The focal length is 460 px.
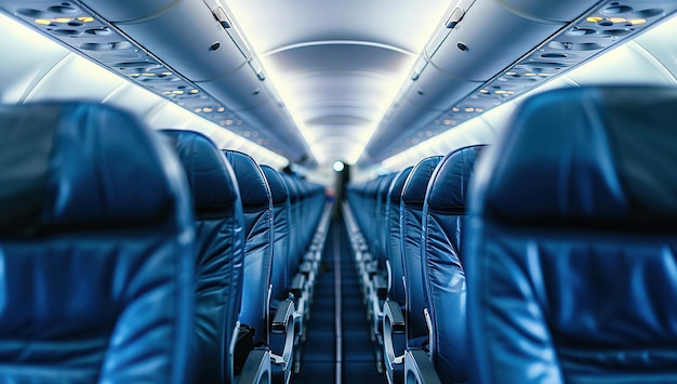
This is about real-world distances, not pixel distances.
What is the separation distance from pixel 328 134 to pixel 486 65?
38.4 feet

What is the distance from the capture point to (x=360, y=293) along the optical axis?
700 centimetres

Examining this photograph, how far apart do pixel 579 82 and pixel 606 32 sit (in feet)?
6.56

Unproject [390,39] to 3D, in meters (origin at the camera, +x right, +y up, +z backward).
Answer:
(0.66, 1.93, -5.76)

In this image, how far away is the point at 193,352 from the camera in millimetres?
1857

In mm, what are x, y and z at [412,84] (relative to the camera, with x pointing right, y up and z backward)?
(969, 1401, -5969)

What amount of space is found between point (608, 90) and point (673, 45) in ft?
10.4

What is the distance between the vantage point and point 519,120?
1.15 metres

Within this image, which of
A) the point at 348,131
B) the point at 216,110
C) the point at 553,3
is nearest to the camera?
the point at 553,3

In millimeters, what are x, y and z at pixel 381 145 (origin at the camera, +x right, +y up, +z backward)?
(1287, 1401, -13742)

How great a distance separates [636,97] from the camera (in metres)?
1.23

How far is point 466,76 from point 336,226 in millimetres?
14720

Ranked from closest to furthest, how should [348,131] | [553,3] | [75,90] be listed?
[553,3] < [75,90] < [348,131]

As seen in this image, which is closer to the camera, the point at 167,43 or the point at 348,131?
the point at 167,43

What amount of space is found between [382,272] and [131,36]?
3.41m

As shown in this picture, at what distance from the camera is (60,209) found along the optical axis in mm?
1206

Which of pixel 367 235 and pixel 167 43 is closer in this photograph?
pixel 167 43

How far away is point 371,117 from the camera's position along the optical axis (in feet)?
38.4

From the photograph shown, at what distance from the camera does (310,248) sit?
7.23m

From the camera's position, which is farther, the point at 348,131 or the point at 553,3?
the point at 348,131

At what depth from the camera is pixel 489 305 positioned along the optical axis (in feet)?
3.89

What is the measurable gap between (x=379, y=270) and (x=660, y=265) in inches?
159

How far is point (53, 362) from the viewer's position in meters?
1.31
